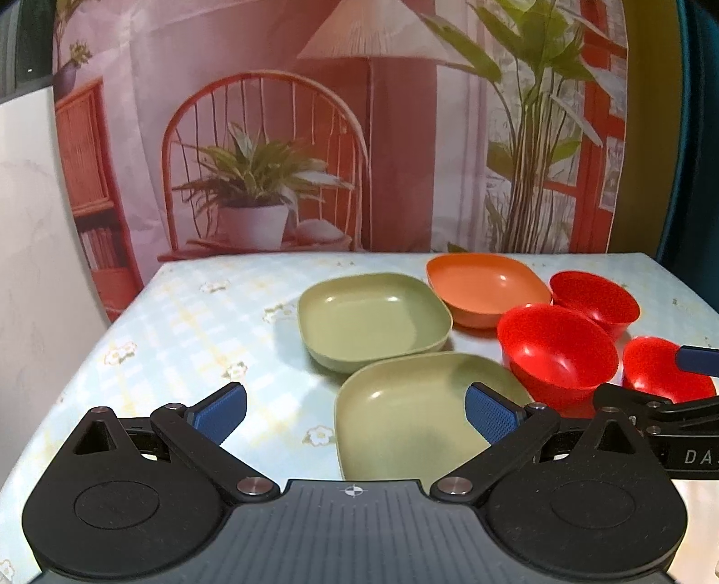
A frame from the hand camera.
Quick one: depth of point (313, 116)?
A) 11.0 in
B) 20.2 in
B) 20.2 in
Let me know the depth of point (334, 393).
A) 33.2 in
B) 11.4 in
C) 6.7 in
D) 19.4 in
B) 11.4 in
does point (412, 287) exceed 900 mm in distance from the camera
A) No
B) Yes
A) No
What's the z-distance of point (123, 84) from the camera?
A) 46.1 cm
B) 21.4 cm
A) 46.1 cm
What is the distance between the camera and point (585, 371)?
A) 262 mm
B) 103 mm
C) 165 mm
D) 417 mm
A) 262 mm
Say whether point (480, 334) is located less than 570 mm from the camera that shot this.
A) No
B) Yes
B) Yes
